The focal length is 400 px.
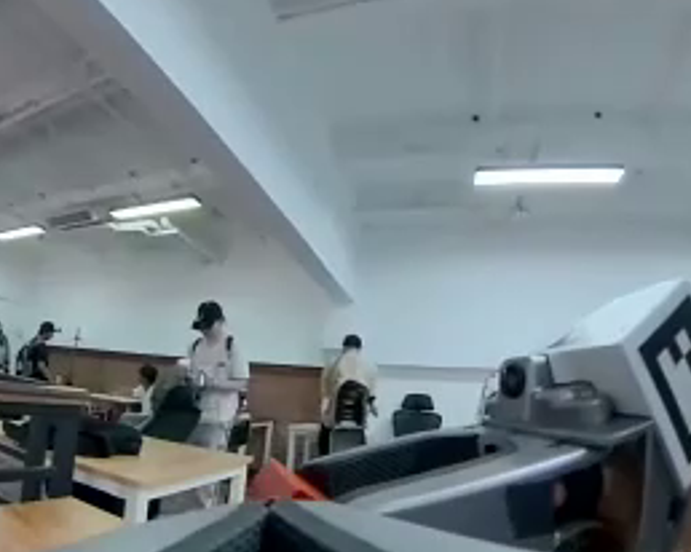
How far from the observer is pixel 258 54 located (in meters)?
2.069

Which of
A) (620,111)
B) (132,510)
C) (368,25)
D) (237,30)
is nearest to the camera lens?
(132,510)

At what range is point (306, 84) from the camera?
2.912 m

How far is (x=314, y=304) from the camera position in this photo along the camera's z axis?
4.629 m

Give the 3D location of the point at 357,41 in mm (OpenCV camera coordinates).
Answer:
(127, -1620, 2641)

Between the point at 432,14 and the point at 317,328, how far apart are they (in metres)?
3.234

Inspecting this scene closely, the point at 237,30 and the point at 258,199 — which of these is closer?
the point at 237,30

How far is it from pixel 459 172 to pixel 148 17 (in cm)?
338.4

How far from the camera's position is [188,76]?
142.0cm

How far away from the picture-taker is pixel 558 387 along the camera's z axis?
175mm

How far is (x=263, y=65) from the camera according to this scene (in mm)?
2149

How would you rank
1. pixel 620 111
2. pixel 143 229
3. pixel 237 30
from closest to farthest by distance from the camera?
1. pixel 237 30
2. pixel 620 111
3. pixel 143 229

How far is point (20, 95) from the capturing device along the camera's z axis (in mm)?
2762

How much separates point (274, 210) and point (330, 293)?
178.8 cm

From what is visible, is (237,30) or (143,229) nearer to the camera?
(237,30)

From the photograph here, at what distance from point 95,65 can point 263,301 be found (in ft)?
9.993

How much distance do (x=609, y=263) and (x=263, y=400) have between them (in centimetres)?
412.1

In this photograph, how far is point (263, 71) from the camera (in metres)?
2.148

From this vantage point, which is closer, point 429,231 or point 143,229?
point 143,229

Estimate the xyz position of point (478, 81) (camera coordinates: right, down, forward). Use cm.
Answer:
(103.2, -146.3, 295.1)

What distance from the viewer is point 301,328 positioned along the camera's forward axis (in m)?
4.552

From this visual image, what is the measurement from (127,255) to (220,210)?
1.758 meters

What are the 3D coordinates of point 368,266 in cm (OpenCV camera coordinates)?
(25.9, -10.9, 460.7)
